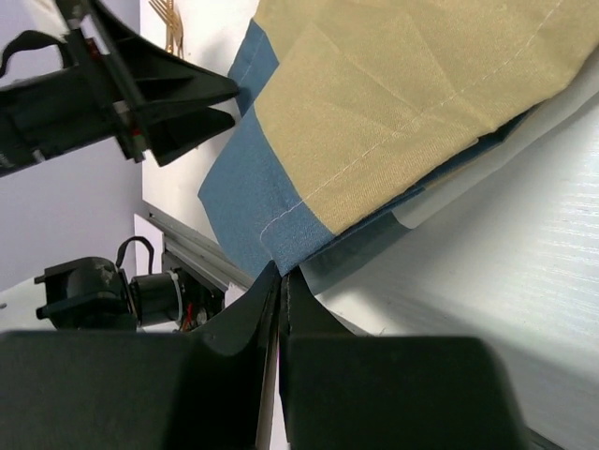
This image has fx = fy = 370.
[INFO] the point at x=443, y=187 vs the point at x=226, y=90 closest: the point at x=443, y=187
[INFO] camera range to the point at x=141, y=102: 25.1 cm
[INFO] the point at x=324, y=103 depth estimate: 17.7 cm
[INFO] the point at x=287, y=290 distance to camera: 11.2 cm
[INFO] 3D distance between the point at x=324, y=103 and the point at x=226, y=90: 14.1 cm
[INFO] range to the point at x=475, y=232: 15.6 cm
